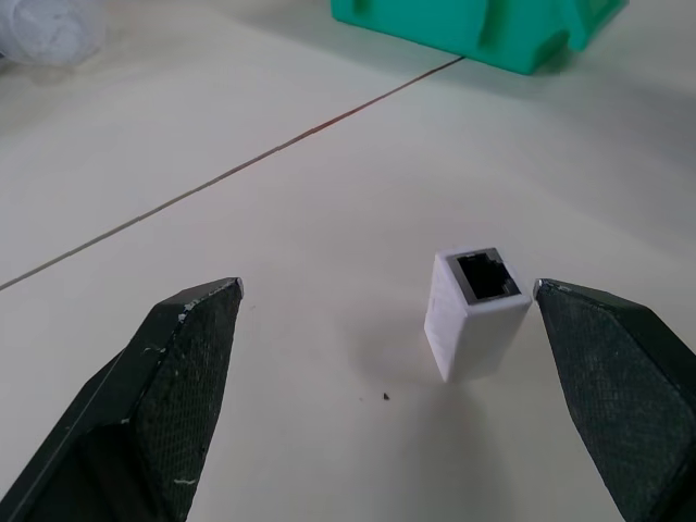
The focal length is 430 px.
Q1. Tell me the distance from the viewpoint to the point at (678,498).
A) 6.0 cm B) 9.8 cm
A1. A

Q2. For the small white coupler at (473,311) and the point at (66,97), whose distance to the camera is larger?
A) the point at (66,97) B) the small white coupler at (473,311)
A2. A

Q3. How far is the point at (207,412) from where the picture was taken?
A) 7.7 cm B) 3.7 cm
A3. A

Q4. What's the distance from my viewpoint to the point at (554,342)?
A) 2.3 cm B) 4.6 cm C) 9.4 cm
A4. C

